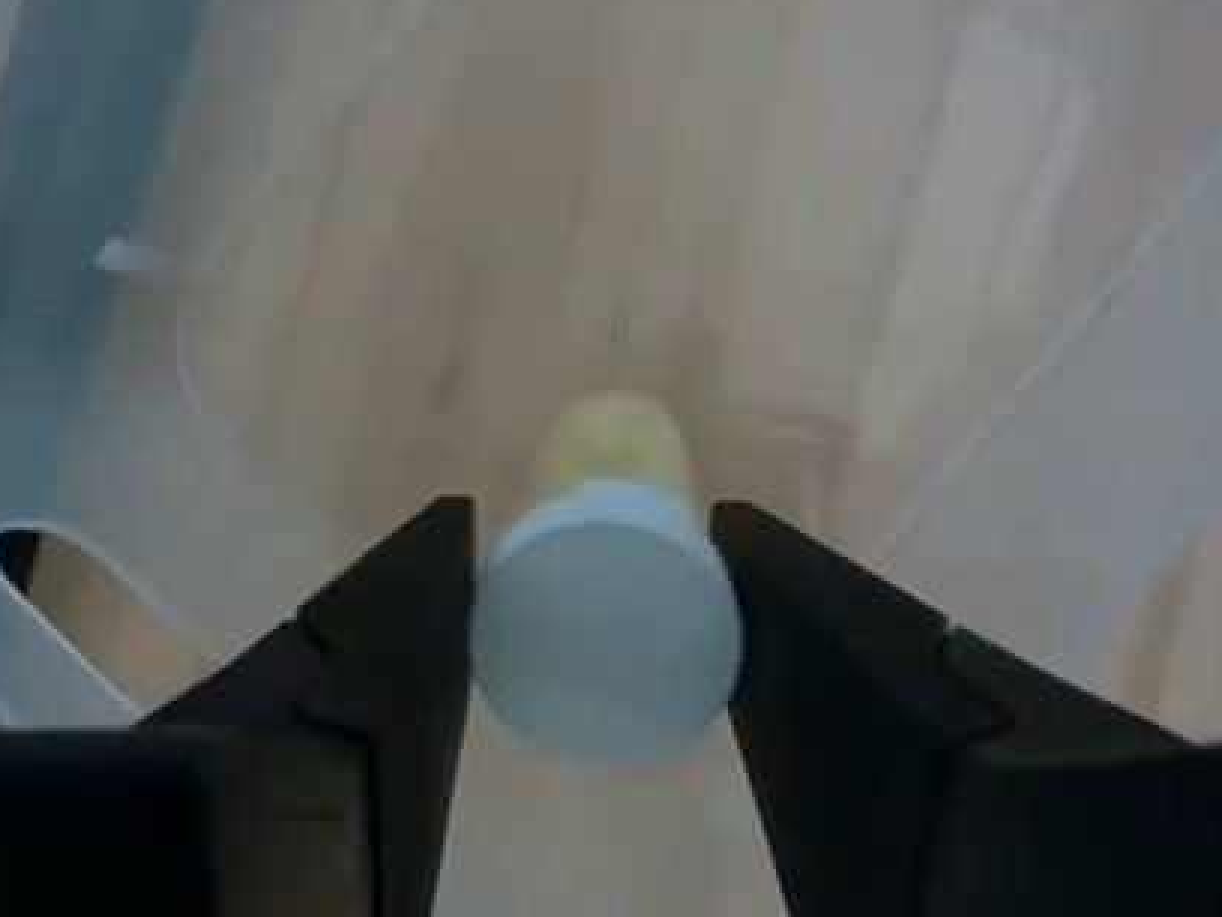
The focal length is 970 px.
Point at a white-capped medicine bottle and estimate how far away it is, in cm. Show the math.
Pixel: (606, 627)
Opposite edges: (480, 578), (726, 578)
Apparent size = 726 - 480 = 246 px
Actual size ≈ 2.2 cm
Distance = focal length · actual size / apparent size = 970 · 2.2 / 246 = 8.7 cm
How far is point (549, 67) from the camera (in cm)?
15.5
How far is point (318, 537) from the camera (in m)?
0.155
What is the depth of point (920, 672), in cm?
6.7
